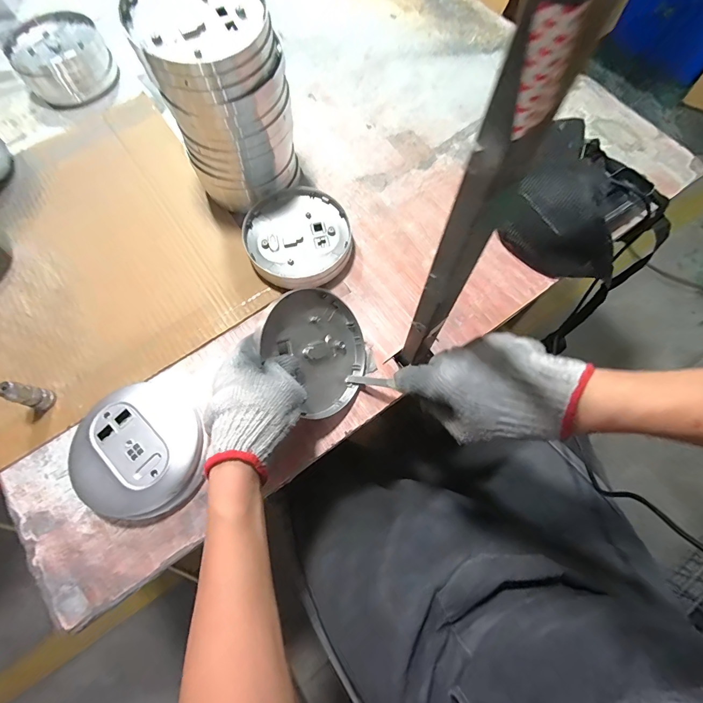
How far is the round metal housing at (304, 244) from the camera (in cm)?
50.2
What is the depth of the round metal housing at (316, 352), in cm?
41.9
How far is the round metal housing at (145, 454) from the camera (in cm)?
40.7
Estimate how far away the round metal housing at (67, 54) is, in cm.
59.7
